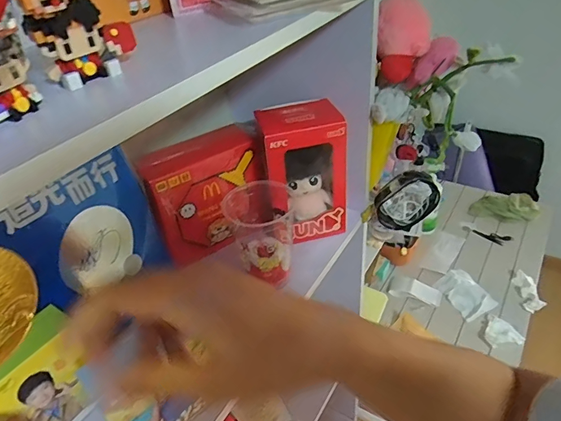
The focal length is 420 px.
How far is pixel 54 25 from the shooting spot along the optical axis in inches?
9.82

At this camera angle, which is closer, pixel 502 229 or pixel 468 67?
pixel 468 67

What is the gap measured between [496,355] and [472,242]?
36.7 centimetres

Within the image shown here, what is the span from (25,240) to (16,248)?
0.011 metres

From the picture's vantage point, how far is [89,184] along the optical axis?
0.451 meters

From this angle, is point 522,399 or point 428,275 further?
point 428,275

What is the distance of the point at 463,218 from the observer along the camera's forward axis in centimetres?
125.4

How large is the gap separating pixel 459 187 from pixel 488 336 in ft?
1.727

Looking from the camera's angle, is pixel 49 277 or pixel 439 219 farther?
pixel 439 219

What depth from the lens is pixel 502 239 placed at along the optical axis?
118.8 centimetres

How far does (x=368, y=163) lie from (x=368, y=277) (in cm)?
47.9

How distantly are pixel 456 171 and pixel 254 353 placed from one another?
1.551 meters

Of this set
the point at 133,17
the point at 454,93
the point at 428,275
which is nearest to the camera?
the point at 133,17

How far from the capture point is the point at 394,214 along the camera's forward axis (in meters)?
0.653

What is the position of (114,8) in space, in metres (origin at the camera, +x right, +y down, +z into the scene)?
(-0.148, -0.179, 0.376)

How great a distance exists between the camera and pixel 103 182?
46.2 centimetres

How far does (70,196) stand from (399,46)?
0.433 m

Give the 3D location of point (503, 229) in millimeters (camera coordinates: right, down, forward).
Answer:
(638, 54, 1213)

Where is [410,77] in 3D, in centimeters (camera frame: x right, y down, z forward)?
(16.8, -17.2, 54.6)

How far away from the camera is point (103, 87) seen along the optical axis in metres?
0.283

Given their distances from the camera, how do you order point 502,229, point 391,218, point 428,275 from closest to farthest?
point 391,218, point 428,275, point 502,229

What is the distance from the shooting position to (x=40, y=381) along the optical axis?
0.382 metres

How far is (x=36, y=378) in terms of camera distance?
38.0 centimetres
